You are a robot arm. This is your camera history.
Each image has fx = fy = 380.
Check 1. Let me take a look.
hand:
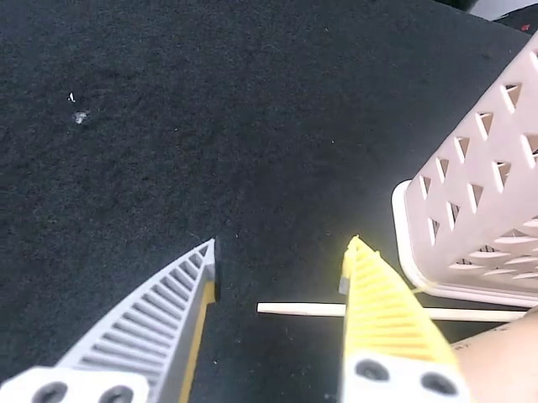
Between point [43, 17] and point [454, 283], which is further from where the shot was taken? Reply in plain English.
Point [43, 17] is farther.
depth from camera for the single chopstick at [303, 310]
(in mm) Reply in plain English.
Looks like 188 millimeters.
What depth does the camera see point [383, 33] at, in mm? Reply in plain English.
329 millimeters or so.
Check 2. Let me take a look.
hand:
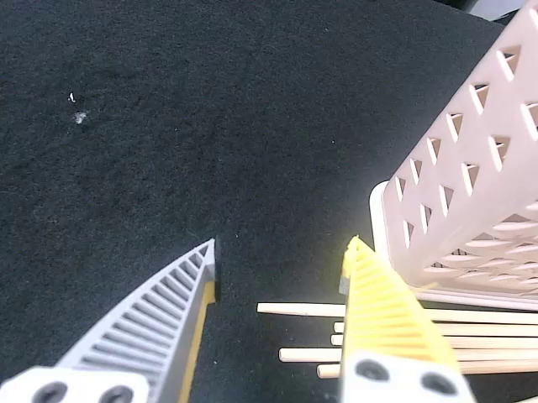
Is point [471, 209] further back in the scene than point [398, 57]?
no
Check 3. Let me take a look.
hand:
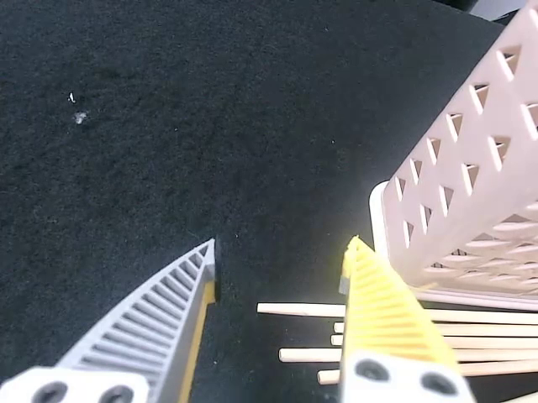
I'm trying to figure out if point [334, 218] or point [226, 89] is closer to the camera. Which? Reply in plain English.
Point [334, 218] is nearer the lens.
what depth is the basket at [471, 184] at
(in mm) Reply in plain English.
About 140 millimeters from the camera.
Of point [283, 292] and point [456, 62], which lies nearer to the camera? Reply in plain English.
Should be point [283, 292].
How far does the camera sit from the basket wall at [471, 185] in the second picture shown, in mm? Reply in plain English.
It's roughly 139 millimeters from the lens.
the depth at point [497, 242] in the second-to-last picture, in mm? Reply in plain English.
Looks like 146 millimeters.
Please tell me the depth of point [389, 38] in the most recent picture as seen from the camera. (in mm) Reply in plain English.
Roughly 327 millimeters from the viewpoint.
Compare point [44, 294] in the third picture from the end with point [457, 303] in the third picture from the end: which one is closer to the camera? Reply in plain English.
That's point [44, 294] in the third picture from the end.
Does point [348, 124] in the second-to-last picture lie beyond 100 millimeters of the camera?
yes
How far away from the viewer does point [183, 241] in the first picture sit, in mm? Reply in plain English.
Looks like 199 millimeters.
